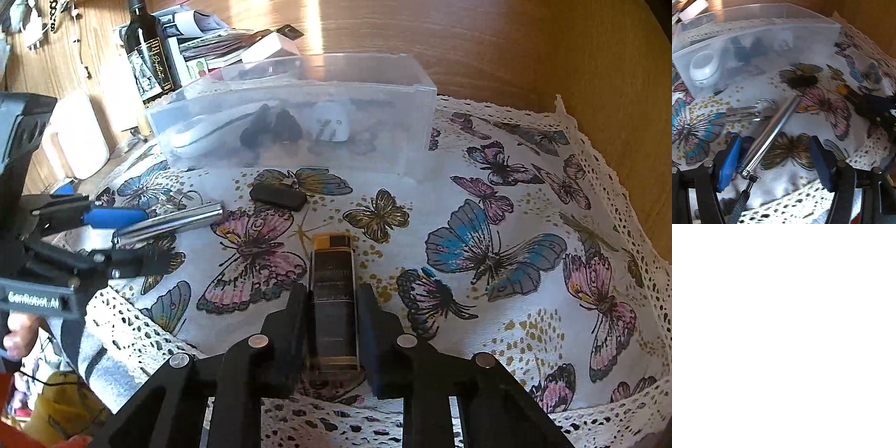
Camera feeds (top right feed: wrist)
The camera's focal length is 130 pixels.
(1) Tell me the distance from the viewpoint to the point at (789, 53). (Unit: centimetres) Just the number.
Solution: 17.7
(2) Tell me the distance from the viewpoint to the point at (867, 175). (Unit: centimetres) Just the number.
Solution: 6.7
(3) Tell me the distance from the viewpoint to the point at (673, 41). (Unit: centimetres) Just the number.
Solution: 9.0
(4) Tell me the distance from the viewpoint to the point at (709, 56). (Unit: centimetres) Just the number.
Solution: 10.5
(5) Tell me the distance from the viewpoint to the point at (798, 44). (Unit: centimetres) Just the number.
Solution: 17.0
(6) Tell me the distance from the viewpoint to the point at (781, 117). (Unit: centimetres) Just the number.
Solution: 13.6
